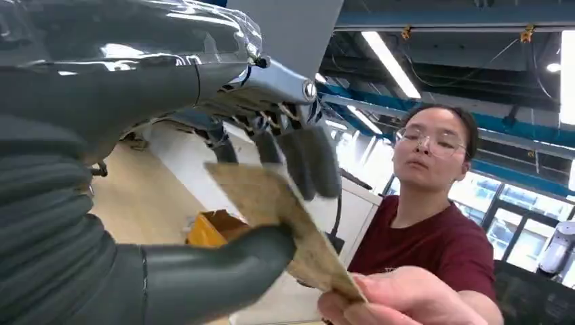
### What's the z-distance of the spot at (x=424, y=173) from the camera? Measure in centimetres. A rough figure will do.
~59 centimetres

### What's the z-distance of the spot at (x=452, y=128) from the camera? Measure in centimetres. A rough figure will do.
~58 centimetres

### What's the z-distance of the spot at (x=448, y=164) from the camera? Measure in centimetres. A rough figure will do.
~58 centimetres

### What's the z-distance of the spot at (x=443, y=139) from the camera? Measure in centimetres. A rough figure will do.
~58 centimetres

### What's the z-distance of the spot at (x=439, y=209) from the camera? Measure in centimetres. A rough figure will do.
~62 centimetres

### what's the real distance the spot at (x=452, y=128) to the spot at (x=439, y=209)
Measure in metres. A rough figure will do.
~0.17 metres

